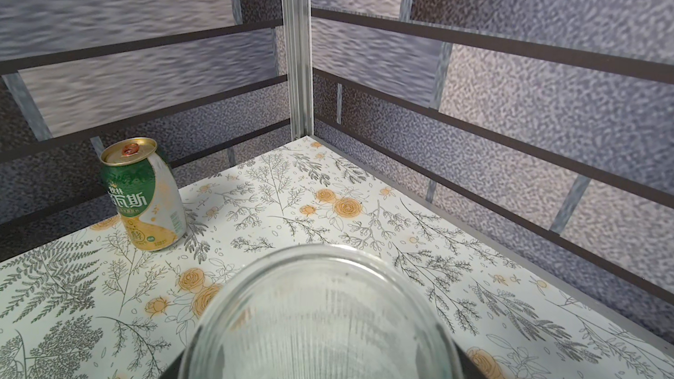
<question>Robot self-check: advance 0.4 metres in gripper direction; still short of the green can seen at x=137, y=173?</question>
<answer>No.</answer>
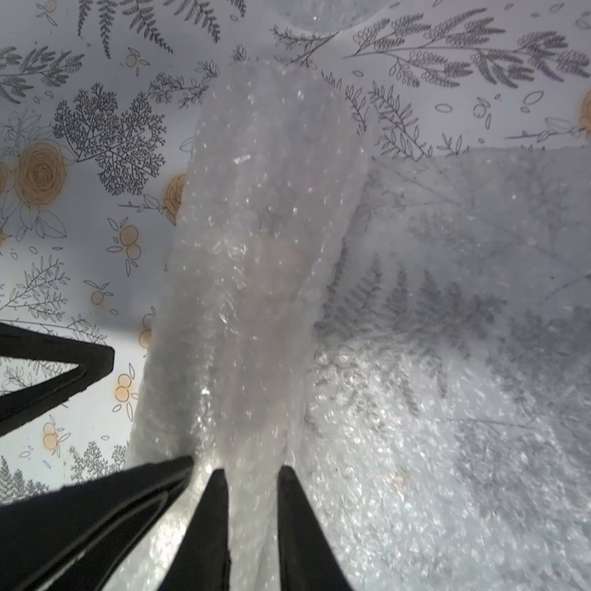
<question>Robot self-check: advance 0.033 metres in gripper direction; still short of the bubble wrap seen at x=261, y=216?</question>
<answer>Yes.</answer>
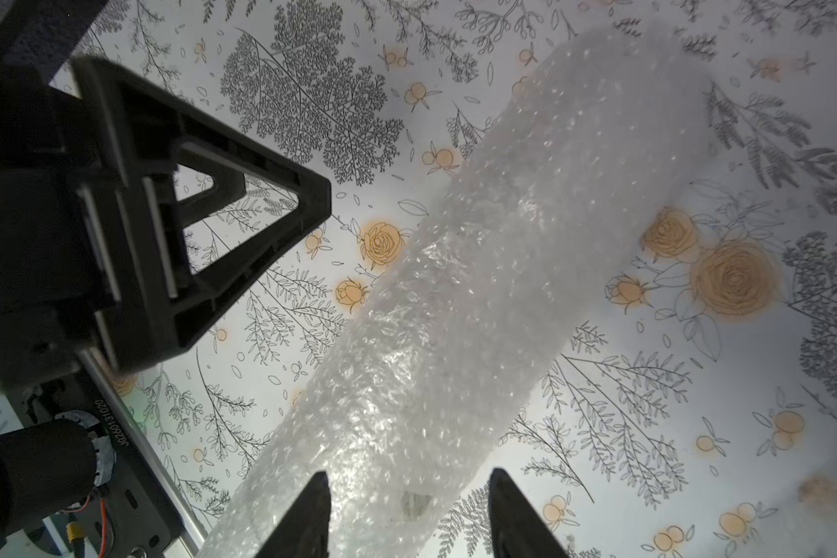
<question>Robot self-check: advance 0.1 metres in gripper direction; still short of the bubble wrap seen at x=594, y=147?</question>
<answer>No.</answer>
